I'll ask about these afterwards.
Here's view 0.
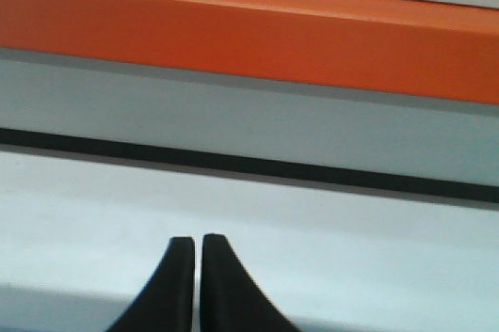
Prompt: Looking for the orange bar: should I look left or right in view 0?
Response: left

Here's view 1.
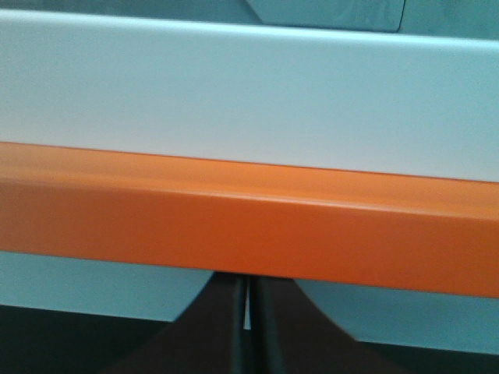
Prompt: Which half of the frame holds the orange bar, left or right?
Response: right

